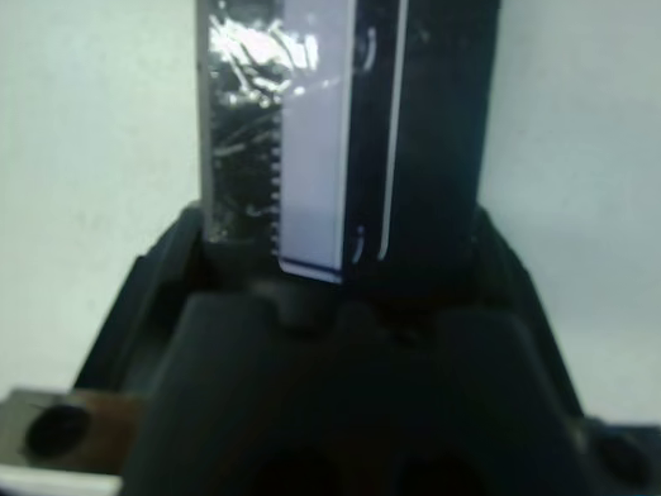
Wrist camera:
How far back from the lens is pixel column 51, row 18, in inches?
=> The camera is 3.9 inches from pixel column 51, row 18.
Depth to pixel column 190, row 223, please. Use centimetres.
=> Close to 9.2 centimetres.
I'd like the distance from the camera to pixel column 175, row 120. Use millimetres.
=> Roughly 105 millimetres.
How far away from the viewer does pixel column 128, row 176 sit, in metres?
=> Maybe 0.109 metres.
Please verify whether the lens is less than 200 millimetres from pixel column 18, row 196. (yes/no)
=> yes
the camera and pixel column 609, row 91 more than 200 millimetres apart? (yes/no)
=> no
